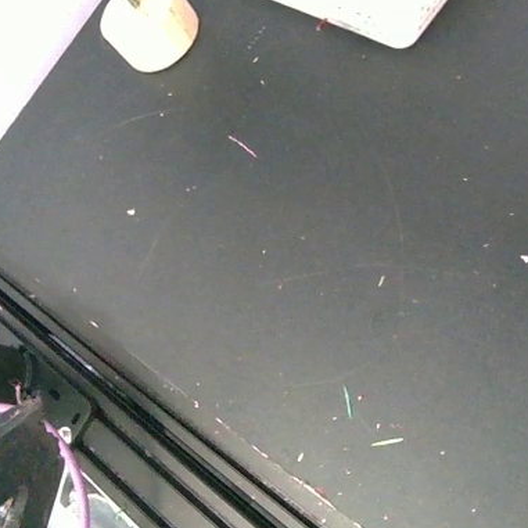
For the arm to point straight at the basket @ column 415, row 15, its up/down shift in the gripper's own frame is 4.4 cm up.
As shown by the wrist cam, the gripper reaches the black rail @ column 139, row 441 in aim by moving down.
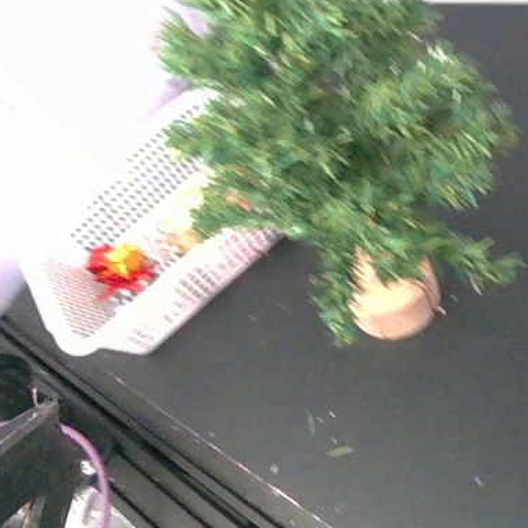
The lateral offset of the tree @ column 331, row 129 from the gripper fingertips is 1.3 cm to the right.
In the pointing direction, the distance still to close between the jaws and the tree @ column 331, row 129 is 24.8 cm.
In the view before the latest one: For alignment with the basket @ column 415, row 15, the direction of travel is right.
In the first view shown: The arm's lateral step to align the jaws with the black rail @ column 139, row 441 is 14.0 cm to the left.
